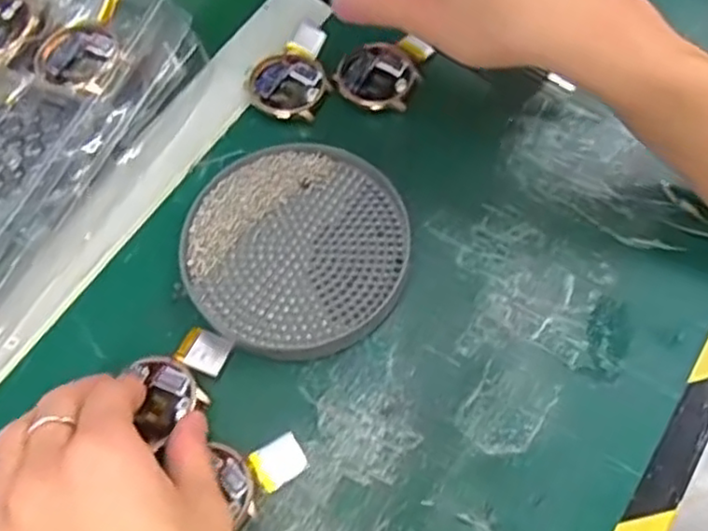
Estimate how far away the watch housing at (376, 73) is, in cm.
39.3
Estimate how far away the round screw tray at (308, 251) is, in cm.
34.8
